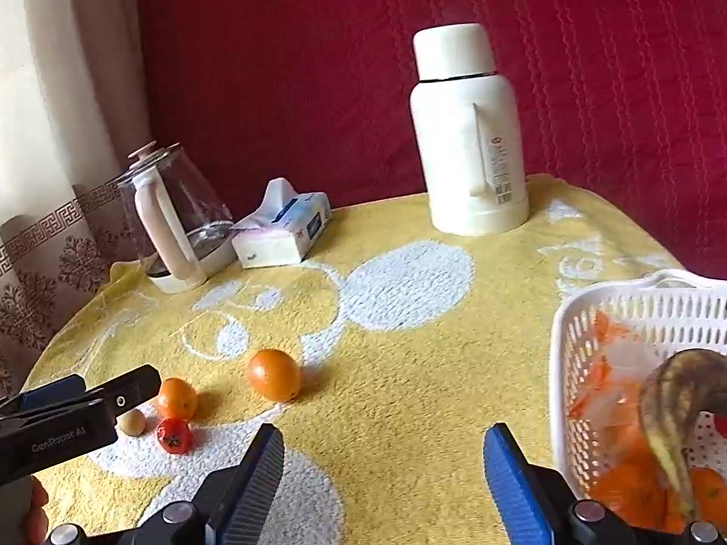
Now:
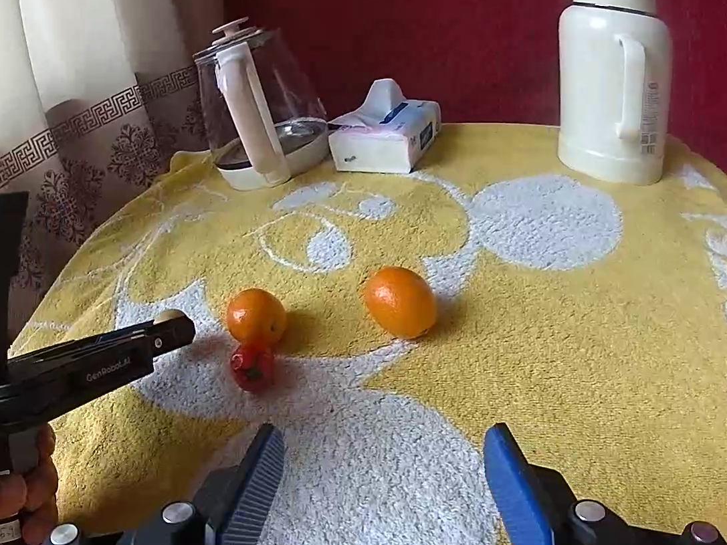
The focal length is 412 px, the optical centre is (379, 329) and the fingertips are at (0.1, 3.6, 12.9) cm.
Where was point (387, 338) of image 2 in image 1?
[269, 404]
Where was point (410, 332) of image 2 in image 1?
[283, 397]
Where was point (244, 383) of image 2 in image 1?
[168, 449]
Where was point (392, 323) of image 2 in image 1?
[267, 392]
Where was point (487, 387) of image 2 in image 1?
[339, 430]
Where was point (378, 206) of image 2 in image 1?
[270, 298]
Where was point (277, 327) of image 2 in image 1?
[190, 405]
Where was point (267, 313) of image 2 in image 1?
[182, 395]
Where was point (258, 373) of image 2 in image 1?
[178, 441]
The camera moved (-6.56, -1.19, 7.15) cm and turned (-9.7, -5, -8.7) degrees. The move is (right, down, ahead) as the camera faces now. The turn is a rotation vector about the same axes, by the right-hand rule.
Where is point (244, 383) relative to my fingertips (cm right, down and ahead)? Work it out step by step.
In image 1: (168, 449)
Lens distortion: too large to triangulate
Depth ~ 22.0 cm
Right of the camera ~ -7.5 cm
Down from the camera ~ 3.0 cm
Offset = (right, down, depth) - fingertips = (-7.5, 3.0, 22.0) - (0.1, 3.6, 12.9) = (-7.6, -0.6, 9.1) cm
Between the fingers? no
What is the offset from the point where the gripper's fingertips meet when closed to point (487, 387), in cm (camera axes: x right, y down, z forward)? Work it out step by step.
In image 1: (339, 430)
Lens distortion: small
With the camera's turn undone = (339, 430) rotated by (9.7, 5, 8.7) degrees = (366, 354)
Shift in x = 366 - 487 = -121 px
Pixels from centre = 366 - 379 = -13 px
Depth = (focal length * move right - pixels from centre * move ahead) / shift = (412 * (-6.56) - (-13) * 7.15) / (-121) = (-2702.72 - (-92.95)) / (-121) = -2609.77 / (-121) = 21.6 cm
Right of the camera ~ 5.8 cm
Down from the camera ~ 3.2 cm
Offset = (right, down, depth) - fingertips = (5.8, 3.2, 21.6) - (0.1, 3.6, 12.9) = (5.7, -0.4, 8.7) cm
Between the fingers? no
